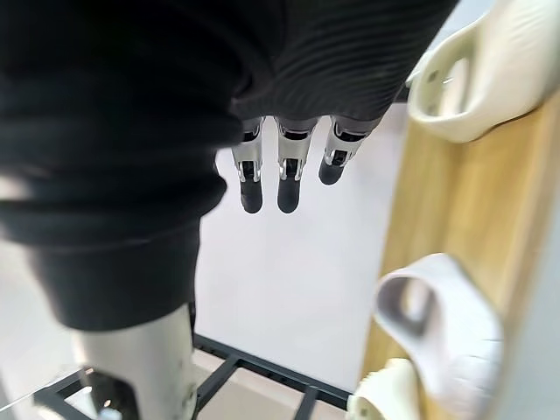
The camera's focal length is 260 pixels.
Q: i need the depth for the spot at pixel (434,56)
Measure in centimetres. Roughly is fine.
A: I'd say 26 centimetres.
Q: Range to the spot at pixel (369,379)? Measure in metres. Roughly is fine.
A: The depth is 0.38 metres.
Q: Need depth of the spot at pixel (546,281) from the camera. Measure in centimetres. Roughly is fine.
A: Approximately 25 centimetres.
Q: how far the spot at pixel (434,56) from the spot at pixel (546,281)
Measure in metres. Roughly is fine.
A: Just about 0.24 metres.
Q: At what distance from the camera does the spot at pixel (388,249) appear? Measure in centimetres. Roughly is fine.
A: 42 centimetres from the camera.
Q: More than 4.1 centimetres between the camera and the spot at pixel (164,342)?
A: yes
